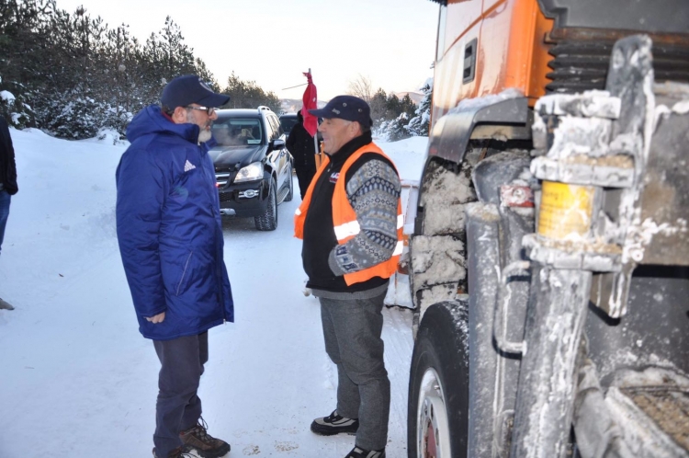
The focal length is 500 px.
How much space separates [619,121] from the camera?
996 millimetres

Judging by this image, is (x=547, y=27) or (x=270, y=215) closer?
(x=547, y=27)

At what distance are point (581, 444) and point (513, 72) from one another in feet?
3.34

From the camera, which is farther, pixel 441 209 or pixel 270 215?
pixel 270 215

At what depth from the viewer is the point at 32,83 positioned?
65.0 feet

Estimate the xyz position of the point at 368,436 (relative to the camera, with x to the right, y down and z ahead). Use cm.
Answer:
(13, 114, 276)

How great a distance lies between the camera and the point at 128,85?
23578 mm

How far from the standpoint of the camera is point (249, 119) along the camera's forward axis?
888 centimetres

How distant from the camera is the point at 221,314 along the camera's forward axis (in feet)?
9.26

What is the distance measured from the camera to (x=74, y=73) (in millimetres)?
21594

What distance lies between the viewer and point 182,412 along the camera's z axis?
2.72 m

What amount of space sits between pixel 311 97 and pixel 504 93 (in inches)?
220

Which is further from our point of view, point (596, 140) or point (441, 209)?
point (441, 209)

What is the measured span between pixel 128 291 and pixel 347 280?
12.5ft

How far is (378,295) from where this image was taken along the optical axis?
2.67 metres

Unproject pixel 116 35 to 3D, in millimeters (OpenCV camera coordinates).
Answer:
(-12093, -10244, 26578)

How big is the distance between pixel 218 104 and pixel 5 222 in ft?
11.6

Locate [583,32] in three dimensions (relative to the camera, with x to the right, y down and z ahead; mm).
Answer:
(653, -535, 1368)

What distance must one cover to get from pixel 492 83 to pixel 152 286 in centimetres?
181

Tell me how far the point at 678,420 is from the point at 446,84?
1.65m

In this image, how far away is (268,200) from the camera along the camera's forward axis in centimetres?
800

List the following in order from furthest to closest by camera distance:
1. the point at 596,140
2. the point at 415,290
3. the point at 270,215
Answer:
1. the point at 270,215
2. the point at 415,290
3. the point at 596,140

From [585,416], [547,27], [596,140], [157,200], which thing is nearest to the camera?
[596,140]
